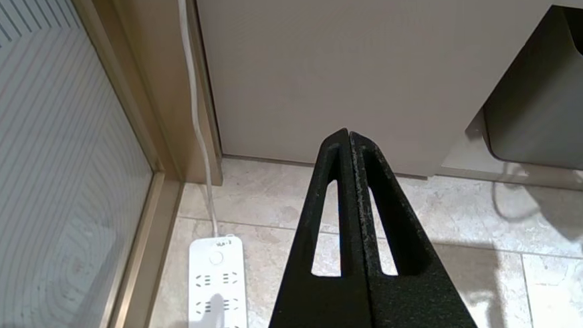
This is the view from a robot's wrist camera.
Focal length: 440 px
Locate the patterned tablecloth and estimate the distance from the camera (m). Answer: I can't tell, because I don't see any patterned tablecloth.
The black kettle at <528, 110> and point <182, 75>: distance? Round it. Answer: I don't see a black kettle.
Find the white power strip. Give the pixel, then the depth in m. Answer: <215, 304>, 0.70 meters
